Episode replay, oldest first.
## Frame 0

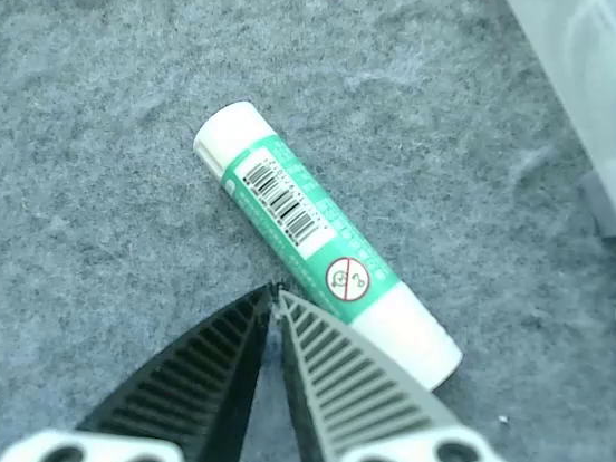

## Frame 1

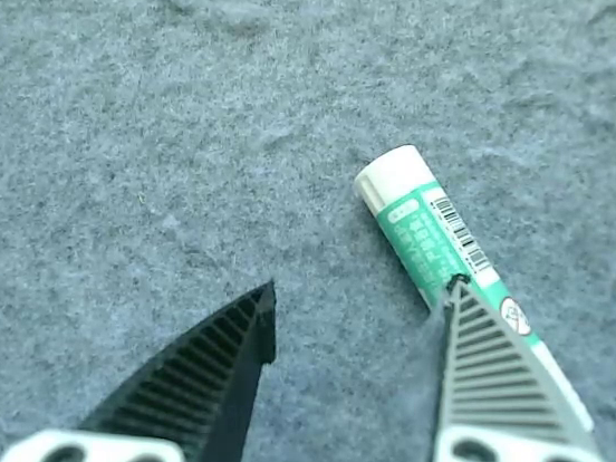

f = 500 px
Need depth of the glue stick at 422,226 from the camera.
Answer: 13.7 cm
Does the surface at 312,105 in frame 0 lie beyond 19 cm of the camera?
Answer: no
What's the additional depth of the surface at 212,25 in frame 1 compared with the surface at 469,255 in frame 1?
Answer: 3.8 cm
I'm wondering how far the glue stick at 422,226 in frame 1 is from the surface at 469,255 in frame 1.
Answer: 1.4 cm
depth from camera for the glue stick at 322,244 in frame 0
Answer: 11.9 cm
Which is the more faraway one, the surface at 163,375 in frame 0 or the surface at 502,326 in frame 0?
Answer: the surface at 502,326 in frame 0
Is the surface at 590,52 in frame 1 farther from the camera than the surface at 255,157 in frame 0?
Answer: yes
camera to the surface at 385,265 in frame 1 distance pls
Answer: 14.9 cm
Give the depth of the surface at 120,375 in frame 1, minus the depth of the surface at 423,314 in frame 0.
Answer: 4.0 cm
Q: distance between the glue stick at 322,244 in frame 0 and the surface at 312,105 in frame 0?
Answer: 4.2 cm
